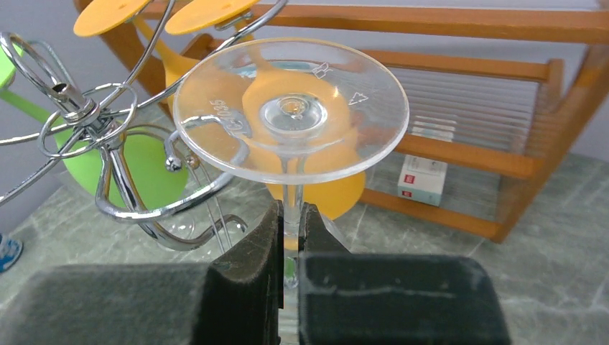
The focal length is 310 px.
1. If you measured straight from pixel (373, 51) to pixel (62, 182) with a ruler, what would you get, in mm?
It comes to 662 millimeters.
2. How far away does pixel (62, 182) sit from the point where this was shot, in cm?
Its depth is about 63.7 centimeters.
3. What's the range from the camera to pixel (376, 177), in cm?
Around 47.4 centimeters.
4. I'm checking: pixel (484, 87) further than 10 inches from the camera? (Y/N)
Y
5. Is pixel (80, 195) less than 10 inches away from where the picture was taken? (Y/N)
N
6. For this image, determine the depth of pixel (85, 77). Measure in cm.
Somewhere near 61.9 centimeters.
